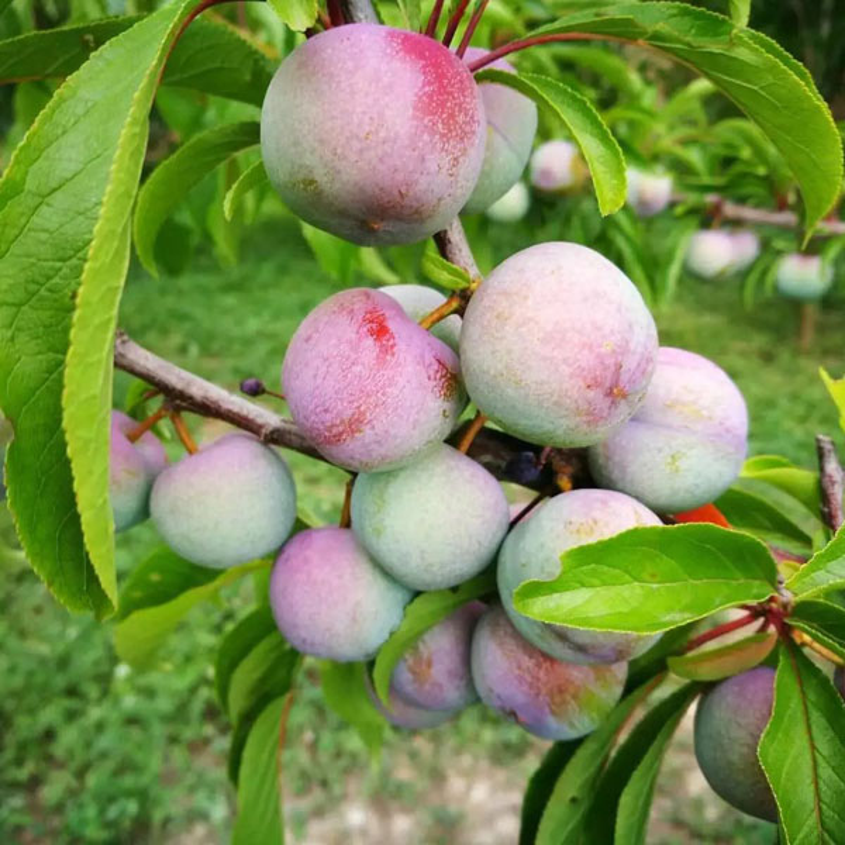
How much jaw opening does the green leaf seen at (651,580) require?
(A) 2.2 centimeters (B) 3.8 centimeters
(A) 2.2 centimeters
Before I pick it up, is the red blushed plum seen at (373,134) wider than 8 centimeters?
(A) No (B) Yes
(A) No
Width across the twig seen at (830,482), please. In cm, please.
0.7 centimeters
Identify the one closer to the camera: the twig seen at (830,482) or the green leaf seen at (651,580).
(A) the green leaf (B) the twig
(A) the green leaf
Estimate the camera's range to the red blushed plum seen at (373,134).
(A) 28.2 centimeters (B) 15.2 centimeters
(A) 28.2 centimeters
